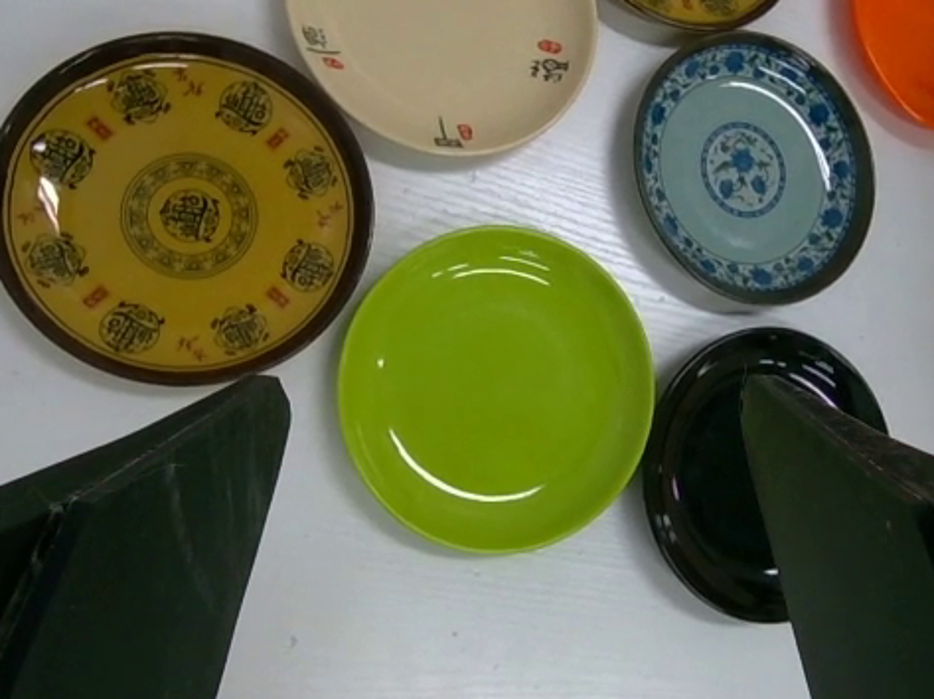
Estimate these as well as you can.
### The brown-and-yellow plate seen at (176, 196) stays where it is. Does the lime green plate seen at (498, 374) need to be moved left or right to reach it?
left

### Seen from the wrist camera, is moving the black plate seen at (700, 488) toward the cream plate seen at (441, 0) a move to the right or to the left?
left

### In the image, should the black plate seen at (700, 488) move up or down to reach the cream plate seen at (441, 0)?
up

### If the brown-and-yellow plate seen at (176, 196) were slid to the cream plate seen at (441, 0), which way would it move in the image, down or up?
up

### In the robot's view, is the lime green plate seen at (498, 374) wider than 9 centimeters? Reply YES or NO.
YES

